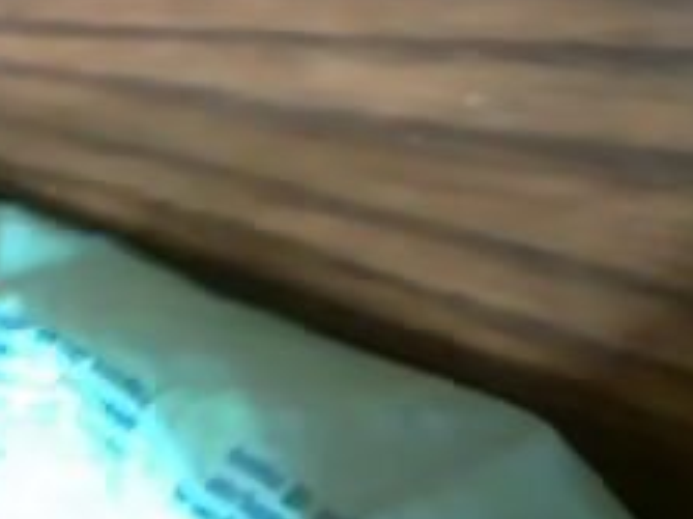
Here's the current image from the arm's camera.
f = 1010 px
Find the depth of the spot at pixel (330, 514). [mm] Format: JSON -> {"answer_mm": 76}
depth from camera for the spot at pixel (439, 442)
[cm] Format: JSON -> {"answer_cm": 7.8}
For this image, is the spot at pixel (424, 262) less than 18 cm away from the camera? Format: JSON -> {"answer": true}
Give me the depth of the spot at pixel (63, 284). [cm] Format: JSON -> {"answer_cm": 10.5}
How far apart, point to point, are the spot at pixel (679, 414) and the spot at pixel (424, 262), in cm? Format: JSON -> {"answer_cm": 2.3}
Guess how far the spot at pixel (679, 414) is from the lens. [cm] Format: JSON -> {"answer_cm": 6.9}
